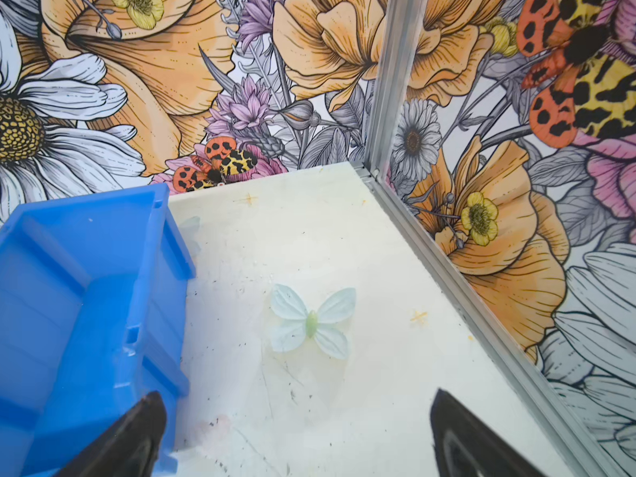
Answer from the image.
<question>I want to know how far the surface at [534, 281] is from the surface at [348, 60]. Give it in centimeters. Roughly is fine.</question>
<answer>38</answer>
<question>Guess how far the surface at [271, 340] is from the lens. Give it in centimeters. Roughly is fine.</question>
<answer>29</answer>
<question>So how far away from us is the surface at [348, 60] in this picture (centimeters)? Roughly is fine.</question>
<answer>43</answer>
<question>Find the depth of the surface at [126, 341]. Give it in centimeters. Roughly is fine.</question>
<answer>16</answer>
